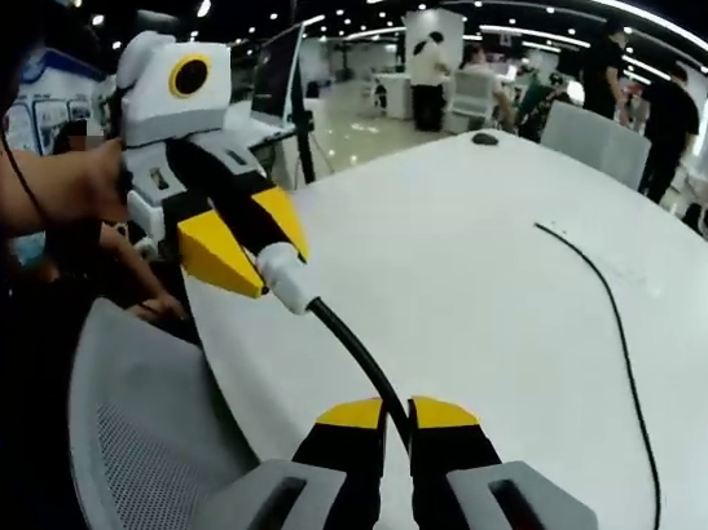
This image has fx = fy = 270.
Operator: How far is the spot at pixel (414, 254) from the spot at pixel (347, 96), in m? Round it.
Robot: 5.39 m
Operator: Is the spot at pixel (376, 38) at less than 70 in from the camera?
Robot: No
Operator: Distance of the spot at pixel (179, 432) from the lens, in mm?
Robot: 198 mm
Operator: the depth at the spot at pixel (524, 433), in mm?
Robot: 195 mm
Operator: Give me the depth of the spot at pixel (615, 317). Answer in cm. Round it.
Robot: 26 cm
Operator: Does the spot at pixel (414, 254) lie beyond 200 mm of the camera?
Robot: Yes
